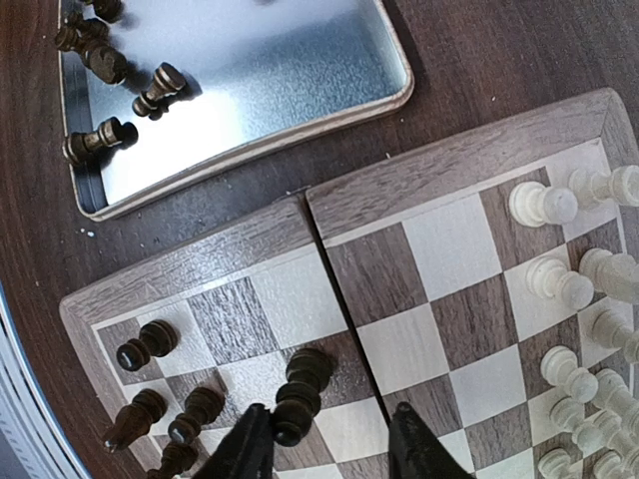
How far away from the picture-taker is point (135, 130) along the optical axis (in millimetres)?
146

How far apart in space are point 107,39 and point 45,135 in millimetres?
72

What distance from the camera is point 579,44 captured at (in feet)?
0.390

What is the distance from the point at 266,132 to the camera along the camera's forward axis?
140 mm

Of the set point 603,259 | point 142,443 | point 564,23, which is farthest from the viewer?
point 142,443

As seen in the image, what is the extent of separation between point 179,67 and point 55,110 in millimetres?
96

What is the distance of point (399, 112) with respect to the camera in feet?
0.440

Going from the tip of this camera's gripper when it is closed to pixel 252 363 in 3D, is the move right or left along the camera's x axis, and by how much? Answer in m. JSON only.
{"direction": "left", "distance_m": 0.030}

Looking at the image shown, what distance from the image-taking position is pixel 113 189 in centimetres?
15.1

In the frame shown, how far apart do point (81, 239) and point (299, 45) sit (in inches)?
6.10

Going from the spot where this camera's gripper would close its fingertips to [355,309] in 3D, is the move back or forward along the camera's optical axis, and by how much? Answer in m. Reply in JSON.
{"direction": "forward", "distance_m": 0.026}

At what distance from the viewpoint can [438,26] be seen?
12.7 centimetres

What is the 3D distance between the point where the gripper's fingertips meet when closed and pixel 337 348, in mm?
32

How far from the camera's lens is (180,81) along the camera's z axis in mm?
134

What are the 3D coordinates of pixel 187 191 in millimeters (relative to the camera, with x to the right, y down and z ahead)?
(-64, -21, 148)

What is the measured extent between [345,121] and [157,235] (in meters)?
0.103

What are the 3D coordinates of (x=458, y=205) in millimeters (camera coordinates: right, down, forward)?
(46, -11, 111)

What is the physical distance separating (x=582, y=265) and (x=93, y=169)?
0.231 metres

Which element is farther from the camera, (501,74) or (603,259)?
(501,74)

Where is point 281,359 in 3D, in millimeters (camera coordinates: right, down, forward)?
(-17, 47, 124)

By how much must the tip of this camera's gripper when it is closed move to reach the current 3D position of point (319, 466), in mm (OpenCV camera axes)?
(-4, 48, 36)

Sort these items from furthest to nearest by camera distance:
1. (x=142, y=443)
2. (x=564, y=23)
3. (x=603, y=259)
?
(x=142, y=443)
(x=564, y=23)
(x=603, y=259)

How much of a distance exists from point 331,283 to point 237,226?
0.040 meters

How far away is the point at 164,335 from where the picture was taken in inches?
4.81

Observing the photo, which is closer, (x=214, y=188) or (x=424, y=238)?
(x=424, y=238)

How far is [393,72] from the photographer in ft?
0.429

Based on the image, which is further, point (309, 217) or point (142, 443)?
point (142, 443)
